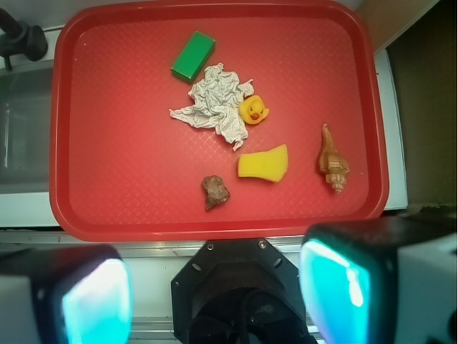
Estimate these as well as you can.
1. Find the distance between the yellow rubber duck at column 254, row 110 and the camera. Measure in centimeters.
30 cm.
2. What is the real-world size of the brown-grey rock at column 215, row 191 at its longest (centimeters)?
4 cm.
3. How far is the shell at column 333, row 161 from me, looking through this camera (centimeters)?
28 cm.
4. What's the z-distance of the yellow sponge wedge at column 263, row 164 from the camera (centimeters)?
29 cm.
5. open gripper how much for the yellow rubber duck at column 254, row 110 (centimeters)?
3 cm.
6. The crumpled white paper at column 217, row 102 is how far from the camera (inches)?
12 in.
